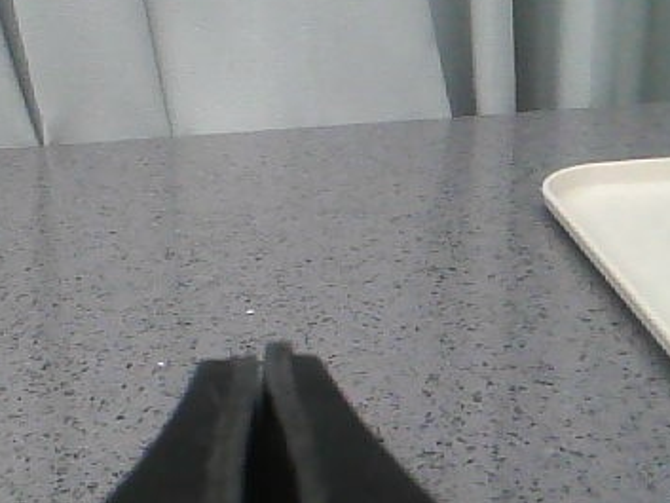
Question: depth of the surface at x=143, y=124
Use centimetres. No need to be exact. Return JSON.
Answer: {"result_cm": 62}

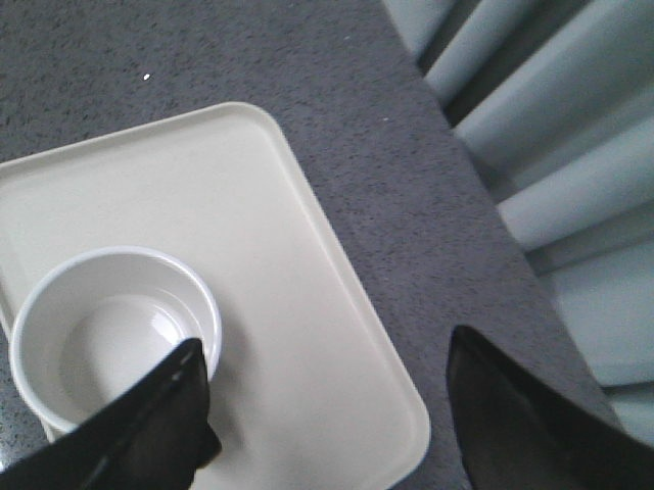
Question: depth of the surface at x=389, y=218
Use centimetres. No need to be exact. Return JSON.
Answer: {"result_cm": 42}

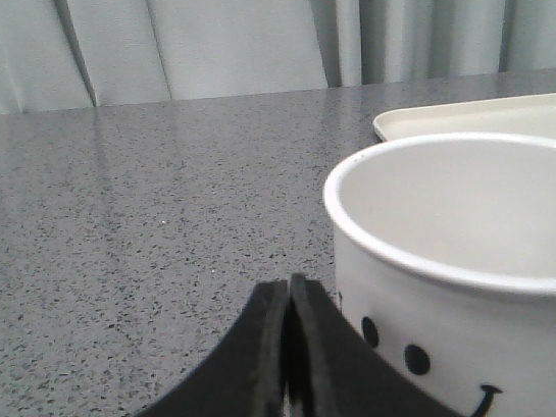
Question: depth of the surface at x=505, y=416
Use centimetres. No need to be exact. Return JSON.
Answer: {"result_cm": 11}

